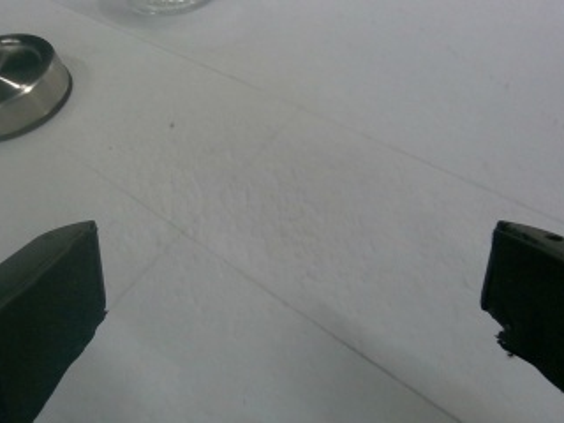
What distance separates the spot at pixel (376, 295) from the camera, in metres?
0.147 m
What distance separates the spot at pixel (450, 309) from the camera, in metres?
0.144 m
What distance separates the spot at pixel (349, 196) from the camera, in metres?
0.172 m
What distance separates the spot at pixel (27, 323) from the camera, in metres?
0.059 m
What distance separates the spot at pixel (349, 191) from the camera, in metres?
0.173 m
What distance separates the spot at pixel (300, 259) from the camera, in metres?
0.156 m
